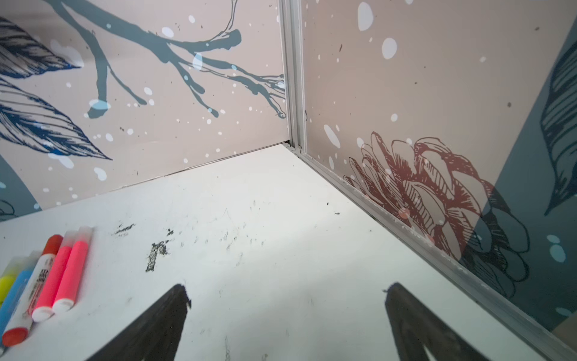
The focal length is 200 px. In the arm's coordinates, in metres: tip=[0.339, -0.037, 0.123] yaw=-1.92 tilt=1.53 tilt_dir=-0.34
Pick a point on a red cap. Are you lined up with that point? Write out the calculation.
Red cap: at (53, 245)
Going straight down, the gripper lands: below the picture
Offset right in the picture: about -0.326 m
Offset up in the picture: about 0.144 m
Picture right, in the arm's axes = (cos(yaw), sin(yaw)) = (cos(-1.92), sin(-1.92)) = (-0.342, -0.940)
Picture up, in the arm's axes = (-sin(yaw), cos(yaw)) = (0.940, -0.342)
Move = offset right * picture right + offset up * picture up = -0.326 * (-0.342, -0.940) + 0.144 * (0.940, -0.342) = (0.247, 0.257) m
Goal = tip + move = (0.339, -0.037) + (0.247, 0.257) = (0.586, 0.220) m
Distance to move = sqrt(0.247^2 + 0.257^2) = 0.356 m
Lined up (within 0.02 m)? 0.356 >= 0.02, so no
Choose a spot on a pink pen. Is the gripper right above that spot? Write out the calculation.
Pink pen: at (65, 300)
Going straight down, the gripper lands: below the picture
Offset right in the picture: about -0.240 m
Offset up in the picture: about 0.071 m
Picture right, in the arm's axes = (cos(yaw), sin(yaw)) = (cos(-1.92), sin(-1.92)) = (-0.342, -0.940)
Picture up, in the arm's axes = (-sin(yaw), cos(yaw)) = (0.940, -0.342)
Move = offset right * picture right + offset up * picture up = -0.240 * (-0.342, -0.940) + 0.071 * (0.940, -0.342) = (0.149, 0.201) m
Goal = tip + move = (0.339, -0.037) + (0.149, 0.201) = (0.488, 0.164) m
Distance to move = sqrt(0.149^2 + 0.201^2) = 0.250 m
Lined up (within 0.02 m)? 0.250 >= 0.02, so no
